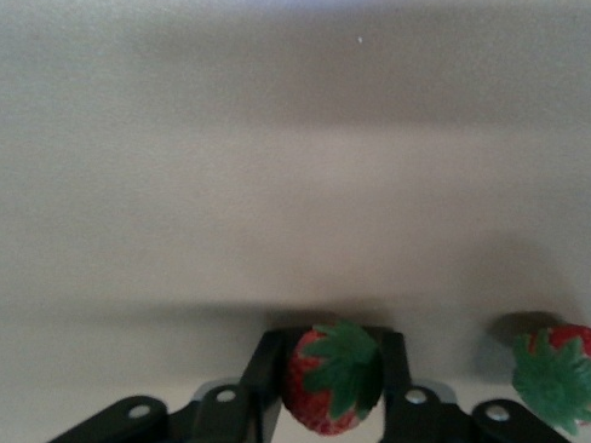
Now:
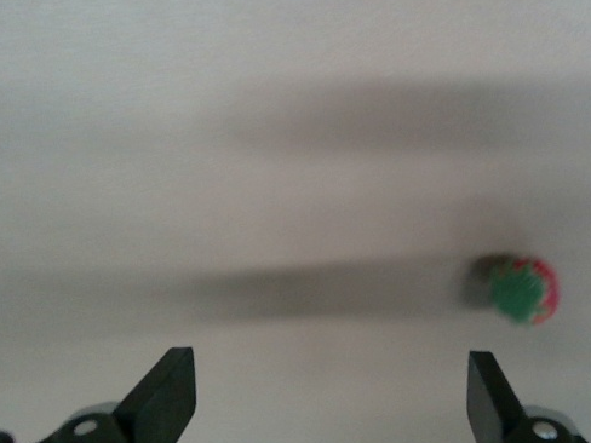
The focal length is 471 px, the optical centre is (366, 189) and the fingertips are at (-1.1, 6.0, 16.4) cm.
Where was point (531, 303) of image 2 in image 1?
[577, 406]
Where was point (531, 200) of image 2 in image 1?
[585, 241]
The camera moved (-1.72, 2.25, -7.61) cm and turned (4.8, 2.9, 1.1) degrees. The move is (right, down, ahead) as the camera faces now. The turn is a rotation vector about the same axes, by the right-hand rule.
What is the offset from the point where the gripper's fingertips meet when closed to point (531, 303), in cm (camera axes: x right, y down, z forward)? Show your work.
In image 1: (577, 406)
Lens distortion: small
Without the rotation = (577, 406) rotated by (-4.8, -2.9, -1.1) degrees = (562, 446)
Parallax in y = 446 - 303 = 143 px
Pixels from centre = 446 - 189 = 257 px
Depth = (focal length * move down - pixels from centre * move ahead) / parallax = (471 * 2.25 - 257 * (-7.61)) / 143 = (1059.75 - (-1955.77)) / 143 = 3015.52 / 143 = 21.1 cm
Right of the camera = (x - centre x) * depth / focal length = (531 - 366) * 21.1 / 471 = 7.4 cm
Down from the camera = (y - centre y) * depth / focal length = (303 - 189) * 21.1 / 471 = 5.1 cm
From the fingertips = (right, down, depth) - fingertips = (7.4, 5.1, 21.1) - (-1.1, 6.0, 16.4) = (8.5, -0.9, 4.7) cm
Between the fingers? no
